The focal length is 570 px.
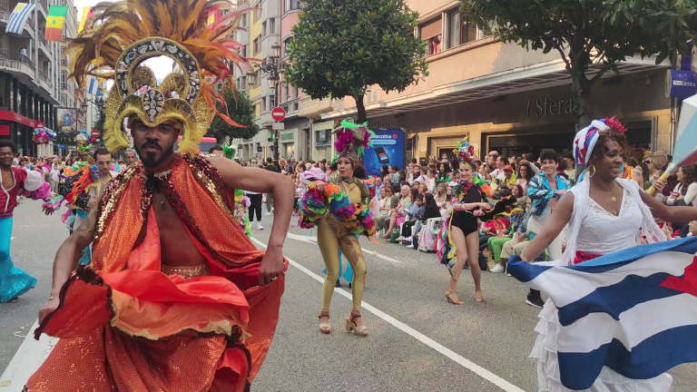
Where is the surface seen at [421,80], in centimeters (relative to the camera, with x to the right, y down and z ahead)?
(319, -506, 2511)

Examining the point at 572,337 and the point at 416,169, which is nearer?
the point at 572,337

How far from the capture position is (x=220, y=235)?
9.90 ft

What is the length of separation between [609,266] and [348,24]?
16.0m

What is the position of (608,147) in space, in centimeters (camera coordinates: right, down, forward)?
(168, -31, 372)

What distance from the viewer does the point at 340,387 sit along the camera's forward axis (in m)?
4.50

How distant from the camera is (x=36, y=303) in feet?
23.7

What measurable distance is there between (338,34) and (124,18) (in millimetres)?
15689

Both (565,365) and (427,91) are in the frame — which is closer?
(565,365)

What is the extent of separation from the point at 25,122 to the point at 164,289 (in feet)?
175

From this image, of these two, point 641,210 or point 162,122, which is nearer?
point 162,122

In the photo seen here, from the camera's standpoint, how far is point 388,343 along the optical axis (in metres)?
5.69

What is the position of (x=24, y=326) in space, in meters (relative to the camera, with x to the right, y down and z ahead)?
(-3.52, 1.42, 6.25)

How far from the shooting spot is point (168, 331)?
249 cm

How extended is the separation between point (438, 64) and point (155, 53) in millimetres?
21737

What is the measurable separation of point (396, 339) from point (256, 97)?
51.9 meters

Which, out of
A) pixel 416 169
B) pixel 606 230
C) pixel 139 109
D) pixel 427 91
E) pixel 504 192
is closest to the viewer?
pixel 139 109

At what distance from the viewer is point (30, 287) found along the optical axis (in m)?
7.46

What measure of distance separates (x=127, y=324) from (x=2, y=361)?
11.6ft

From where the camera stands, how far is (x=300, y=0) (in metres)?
19.0

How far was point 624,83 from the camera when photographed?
611 inches

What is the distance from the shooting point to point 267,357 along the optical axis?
17.1 ft

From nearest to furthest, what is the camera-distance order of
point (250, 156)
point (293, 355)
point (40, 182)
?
point (293, 355) → point (40, 182) → point (250, 156)
